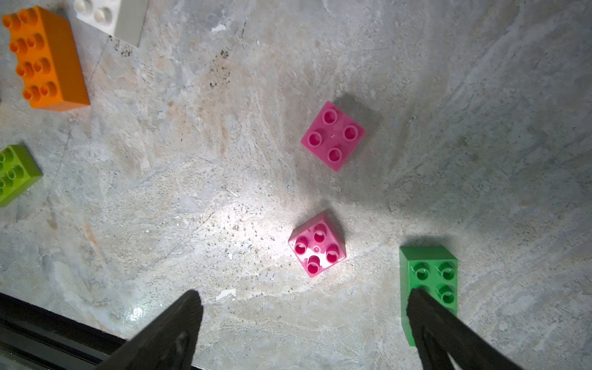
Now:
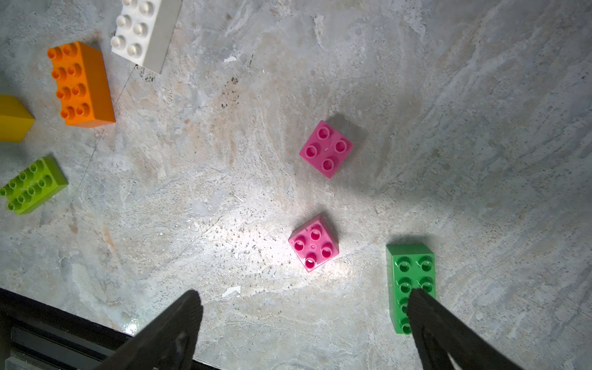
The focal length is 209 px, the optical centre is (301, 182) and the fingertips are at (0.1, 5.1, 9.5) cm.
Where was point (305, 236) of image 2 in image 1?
[307, 238]
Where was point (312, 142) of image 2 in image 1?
[316, 128]
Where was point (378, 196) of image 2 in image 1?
[392, 192]
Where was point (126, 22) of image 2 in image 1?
out of view
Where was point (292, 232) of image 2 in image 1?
[293, 232]
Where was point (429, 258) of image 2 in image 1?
[451, 264]
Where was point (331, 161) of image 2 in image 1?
[339, 151]
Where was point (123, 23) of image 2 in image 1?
out of view
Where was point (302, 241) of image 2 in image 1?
[303, 243]
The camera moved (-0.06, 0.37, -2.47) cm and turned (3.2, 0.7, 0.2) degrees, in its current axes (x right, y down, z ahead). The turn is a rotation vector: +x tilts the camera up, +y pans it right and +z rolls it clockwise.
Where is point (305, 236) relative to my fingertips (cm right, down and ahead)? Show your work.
In image 1: (307, 238)
Lens distortion: small
Corrected for the turn = (307, 238) rotated by (-3.2, -0.7, -0.2) degrees = (305, 251)
Disparity in y = 251 - 236 = 15 px
Pixels from centre = 251 - 182 = 69 px
Depth = (focal length · move down - pixels from centre · move ahead) / disparity = (209 · 0.37 - 69 · (-2.47)) / 15 = (77.33 - (-170.43)) / 15 = 247.76 / 15 = 16.5 cm
Right of the camera ≈ 0.3 cm
Down from the camera ≈ 4.0 cm
From the fingertips = (right, down, depth) - fingertips = (0.3, 4.0, 16.5) - (0.1, 5.1, 9.5) = (0.2, -1.1, 7.0) cm
Between the fingers? no
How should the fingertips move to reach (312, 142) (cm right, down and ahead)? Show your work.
In image 1: (316, 128)
Lens distortion: small
Corrected for the turn = (316, 128) rotated by (-3.2, -0.7, -0.2) degrees = (313, 140)
Disparity in y = 140 - 142 = -2 px, too small to triangulate
Estimated depth ≈ 16.4 cm
Right of the camera ≈ 0.9 cm
Down from the camera ≈ -2.9 cm
From the fingertips = (right, down, depth) - fingertips = (0.9, -2.9, 16.4) - (0.1, 5.1, 9.5) = (0.8, -8.0, 6.9) cm
Between the fingers? no
